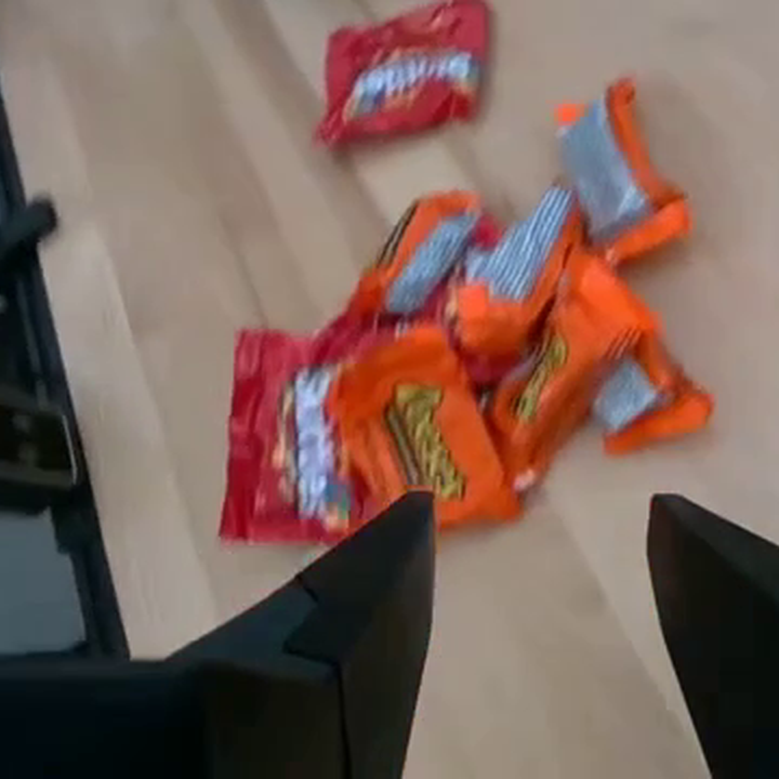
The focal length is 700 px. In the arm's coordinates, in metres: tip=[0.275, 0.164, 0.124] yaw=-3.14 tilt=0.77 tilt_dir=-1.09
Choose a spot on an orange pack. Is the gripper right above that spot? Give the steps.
Orange pack: pixel (401, 403)
Spot straight below the gripper: (686, 566)
Error right in the image ≈ -0.093 m
Error up in the image ≈ 0.059 m
Image right, in the arm's axes = (cos(yaw), sin(yaw)) = (cos(-3.14), sin(-3.14)) = (-1.000, -0.002)
Image up, in the arm's axes = (-sin(yaw), cos(yaw)) = (0.002, -1.000)
Move = error right * image right + error up * image up = -0.093 * (-1.000, -0.002) + 0.059 * (0.002, -1.000) = (0.093, -0.059) m
Goal = tip + move = (0.275, 0.164) + (0.093, -0.059) = (0.368, 0.105) m
Distance to move = sqrt(0.093^2 + (-0.059)^2) = 0.110 m
Lined up (within 0.02 m)? 0.110 >= 0.02, so no
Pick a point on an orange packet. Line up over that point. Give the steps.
Orange packet: pixel (602, 321)
Spot straight below the gripper: (686, 566)
Error right in the image ≈ -0.017 m
Error up in the image ≈ 0.078 m
Image right, in the arm's axes = (cos(yaw), sin(yaw)) = (cos(-3.14), sin(-3.14)) = (-1.000, -0.002)
Image up, in the arm's axes = (-sin(yaw), cos(yaw)) = (0.002, -1.000)
Move = error right * image right + error up * image up = -0.017 * (-1.000, -0.002) + 0.078 * (0.002, -1.000) = (0.017, -0.078) m
Goal = tip + move = (0.275, 0.164) + (0.017, -0.078) = (0.292, 0.086) m
Distance to move = sqrt(0.017^2 + (-0.078)^2) = 0.080 m
Lined up already (within 0.02 m)? 0.080 >= 0.02, so no
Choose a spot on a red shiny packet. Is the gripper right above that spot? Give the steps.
Red shiny packet: pixel (405, 63)
Spot straight below the gripper: (686, 566)
Error right in the image ≈ -0.105 m
Error up in the image ≈ 0.225 m
Image right, in the arm's axes = (cos(yaw), sin(yaw)) = (cos(-3.14), sin(-3.14)) = (-1.000, -0.002)
Image up, in the arm's axes = (-sin(yaw), cos(yaw)) = (0.002, -1.000)
Move = error right * image right + error up * image up = -0.105 * (-1.000, -0.002) + 0.225 * (0.002, -1.000) = (0.105, -0.225) m
Goal = tip + move = (0.275, 0.164) + (0.105, -0.225) = (0.380, -0.061) m
Distance to move = sqrt(0.105^2 + (-0.225)^2) = 0.248 m
Lined up (within 0.02 m)? 0.248 >= 0.02, so no
